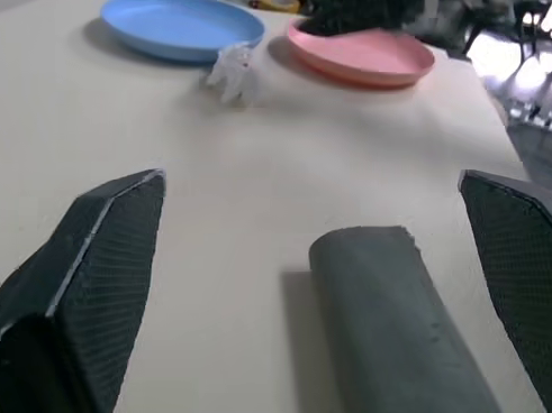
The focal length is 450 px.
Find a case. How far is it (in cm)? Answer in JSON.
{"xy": [395, 322], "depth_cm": 19.6}
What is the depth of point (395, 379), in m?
0.174
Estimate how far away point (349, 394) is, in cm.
18.1
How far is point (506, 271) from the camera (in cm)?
8.1
